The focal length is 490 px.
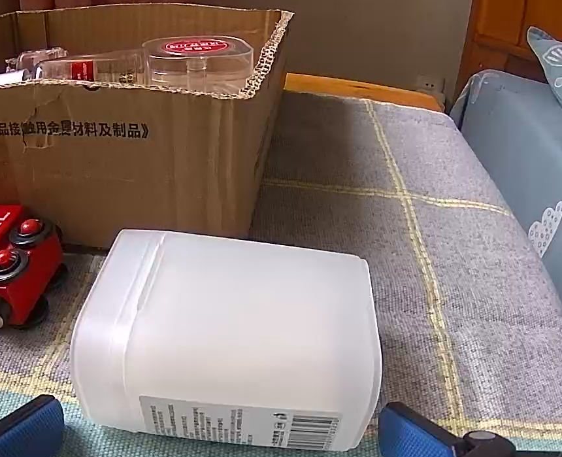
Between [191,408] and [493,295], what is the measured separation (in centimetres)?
15.5

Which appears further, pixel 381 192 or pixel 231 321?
pixel 381 192

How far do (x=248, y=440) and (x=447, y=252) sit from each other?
0.15 m

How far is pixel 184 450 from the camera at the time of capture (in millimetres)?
135

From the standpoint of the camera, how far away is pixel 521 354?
7.23 inches

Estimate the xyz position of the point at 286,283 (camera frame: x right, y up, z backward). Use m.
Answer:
(0.002, -0.016, -0.141)

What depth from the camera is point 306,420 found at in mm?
122

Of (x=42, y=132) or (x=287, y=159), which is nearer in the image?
(x=42, y=132)

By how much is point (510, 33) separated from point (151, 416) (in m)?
1.24

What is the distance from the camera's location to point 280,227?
236mm

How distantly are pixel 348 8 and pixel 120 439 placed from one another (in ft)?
4.23

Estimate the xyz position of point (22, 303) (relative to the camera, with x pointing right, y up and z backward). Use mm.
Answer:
(-95, -26, -159)

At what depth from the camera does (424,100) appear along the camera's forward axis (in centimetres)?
44.3

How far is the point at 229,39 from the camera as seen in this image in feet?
1.10

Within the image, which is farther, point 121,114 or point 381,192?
point 381,192

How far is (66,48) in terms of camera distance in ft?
1.26

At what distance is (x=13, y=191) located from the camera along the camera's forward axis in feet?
0.61
